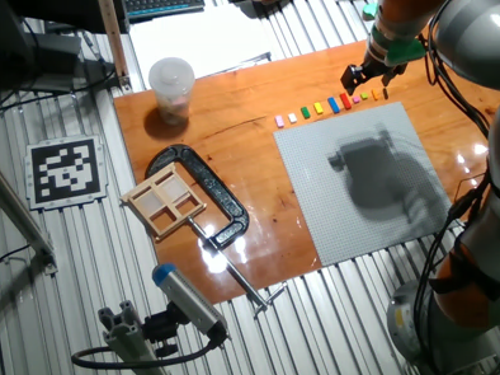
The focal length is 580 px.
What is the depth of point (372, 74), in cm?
124.9
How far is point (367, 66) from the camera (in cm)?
122.9
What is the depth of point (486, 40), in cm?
82.3
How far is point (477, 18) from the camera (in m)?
0.834
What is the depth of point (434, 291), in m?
0.985
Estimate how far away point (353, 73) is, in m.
1.229
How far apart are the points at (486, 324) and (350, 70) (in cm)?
57.5
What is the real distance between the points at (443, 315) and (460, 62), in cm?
42.6
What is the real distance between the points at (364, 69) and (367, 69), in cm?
0.6
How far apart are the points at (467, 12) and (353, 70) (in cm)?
39.8
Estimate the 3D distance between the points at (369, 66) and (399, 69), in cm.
11.5
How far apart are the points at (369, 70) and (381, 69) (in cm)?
3.8
